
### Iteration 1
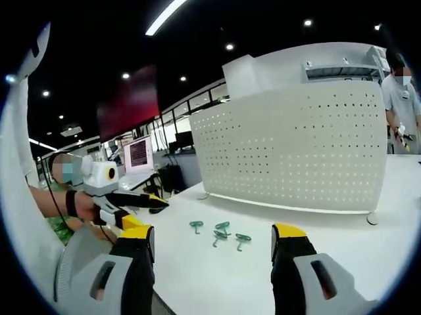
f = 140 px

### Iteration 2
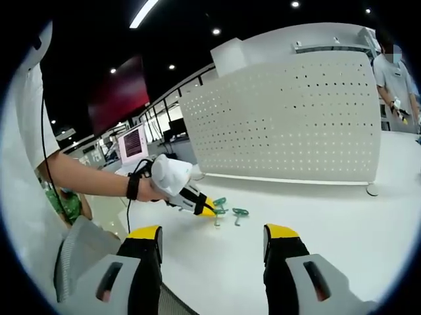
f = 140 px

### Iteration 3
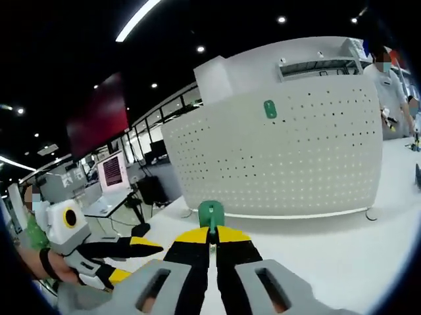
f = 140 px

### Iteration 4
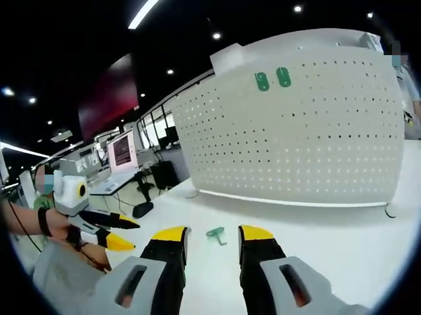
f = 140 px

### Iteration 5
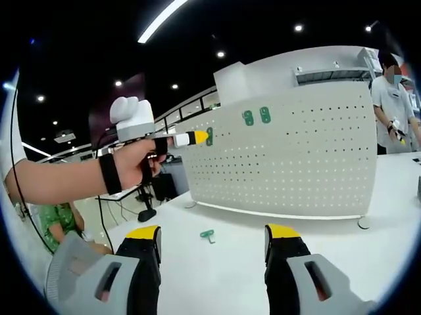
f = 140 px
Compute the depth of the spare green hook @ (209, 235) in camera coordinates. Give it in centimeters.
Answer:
38
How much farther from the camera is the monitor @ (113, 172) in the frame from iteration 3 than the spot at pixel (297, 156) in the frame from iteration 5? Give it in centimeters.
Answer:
38
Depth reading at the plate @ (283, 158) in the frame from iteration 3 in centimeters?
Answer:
31
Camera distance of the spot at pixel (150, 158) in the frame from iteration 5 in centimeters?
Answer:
23
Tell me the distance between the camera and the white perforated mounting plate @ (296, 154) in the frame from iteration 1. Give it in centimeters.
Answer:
34
